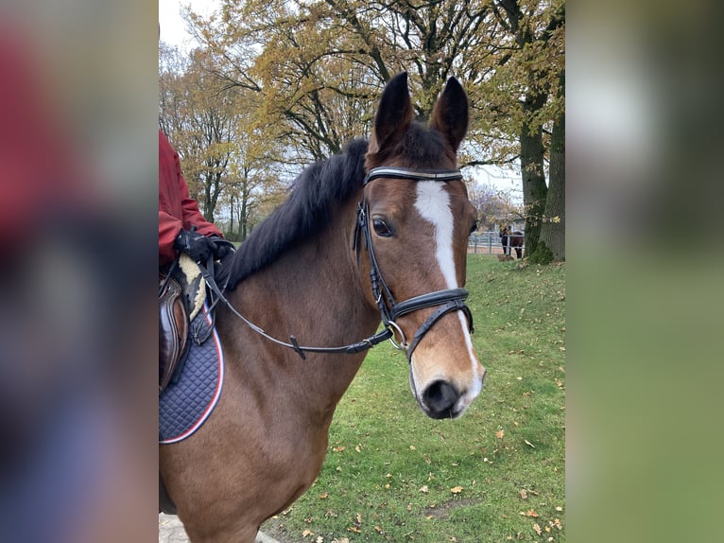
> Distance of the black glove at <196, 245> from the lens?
147 centimeters
